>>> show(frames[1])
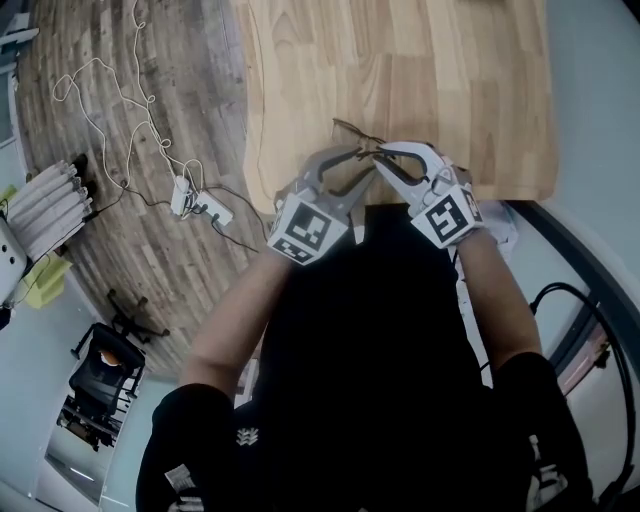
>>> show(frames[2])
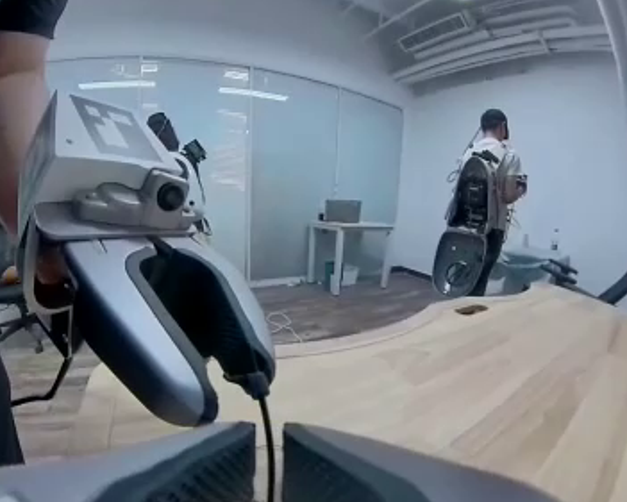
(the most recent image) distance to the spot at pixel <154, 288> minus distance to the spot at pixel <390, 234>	-323 cm
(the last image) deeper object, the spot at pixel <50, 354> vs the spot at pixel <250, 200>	The spot at pixel <250, 200>
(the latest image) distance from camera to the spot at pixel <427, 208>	363 cm
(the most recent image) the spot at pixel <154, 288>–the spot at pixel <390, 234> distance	341 cm
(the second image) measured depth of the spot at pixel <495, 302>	63 cm
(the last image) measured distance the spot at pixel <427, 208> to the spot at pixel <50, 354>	430 cm
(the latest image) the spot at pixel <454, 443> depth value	20 cm
